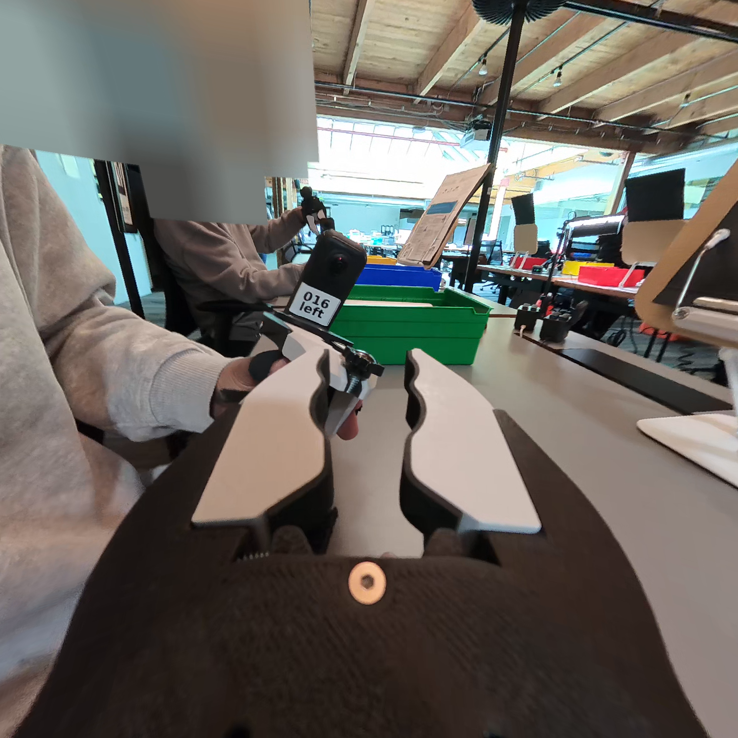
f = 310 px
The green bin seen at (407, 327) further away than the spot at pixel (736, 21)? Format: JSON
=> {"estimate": false}
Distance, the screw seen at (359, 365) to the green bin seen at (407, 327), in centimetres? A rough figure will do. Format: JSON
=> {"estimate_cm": 34}
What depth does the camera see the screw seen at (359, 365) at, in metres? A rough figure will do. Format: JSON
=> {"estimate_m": 0.15}
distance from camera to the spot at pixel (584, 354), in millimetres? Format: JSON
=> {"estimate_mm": 617}
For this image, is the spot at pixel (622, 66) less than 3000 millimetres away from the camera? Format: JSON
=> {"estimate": false}
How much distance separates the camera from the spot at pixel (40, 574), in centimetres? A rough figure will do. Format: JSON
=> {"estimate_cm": 16}
